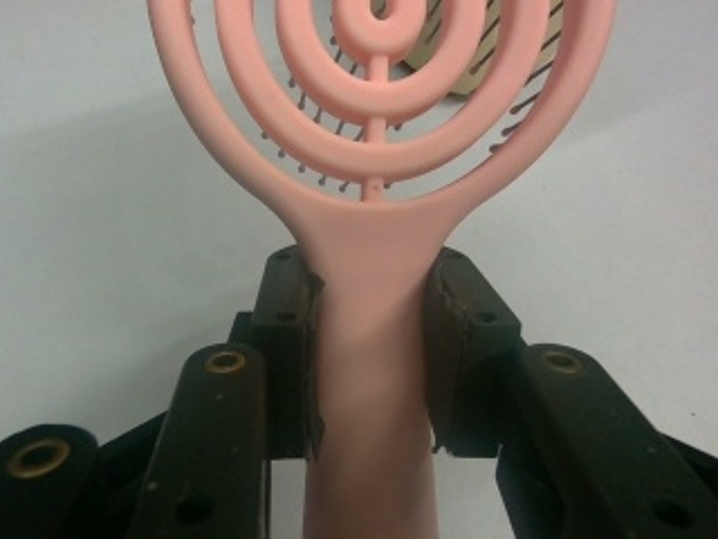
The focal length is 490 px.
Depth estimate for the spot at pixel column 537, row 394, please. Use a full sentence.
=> The spot at pixel column 537, row 394 appears at a camera distance of 6.6 cm.
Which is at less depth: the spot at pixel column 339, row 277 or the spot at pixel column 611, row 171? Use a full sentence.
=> Of the spot at pixel column 339, row 277 and the spot at pixel column 611, row 171, the one in front from the camera's view is the spot at pixel column 339, row 277.
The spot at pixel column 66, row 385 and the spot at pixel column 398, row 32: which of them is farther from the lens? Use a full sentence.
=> From the camera's viewpoint, the farther of the spot at pixel column 66, row 385 and the spot at pixel column 398, row 32 is the spot at pixel column 66, row 385.
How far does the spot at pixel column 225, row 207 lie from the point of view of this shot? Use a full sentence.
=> The z-distance from the camera to the spot at pixel column 225, row 207 is 19.8 cm.
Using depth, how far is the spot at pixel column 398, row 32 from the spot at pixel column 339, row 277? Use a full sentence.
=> The vector from the spot at pixel column 398, row 32 to the spot at pixel column 339, row 277 has a length of 3.6 cm.
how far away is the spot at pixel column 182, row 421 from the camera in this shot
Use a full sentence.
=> The distance from the camera to the spot at pixel column 182, row 421 is 5.8 cm.
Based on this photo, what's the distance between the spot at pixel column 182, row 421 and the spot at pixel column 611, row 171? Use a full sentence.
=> The Euclidean distance from the spot at pixel column 182, row 421 to the spot at pixel column 611, row 171 measures 24.1 cm.
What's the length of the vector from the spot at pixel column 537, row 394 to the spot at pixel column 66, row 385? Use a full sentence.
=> The distance from the spot at pixel column 537, row 394 to the spot at pixel column 66, row 385 is 15.0 cm.
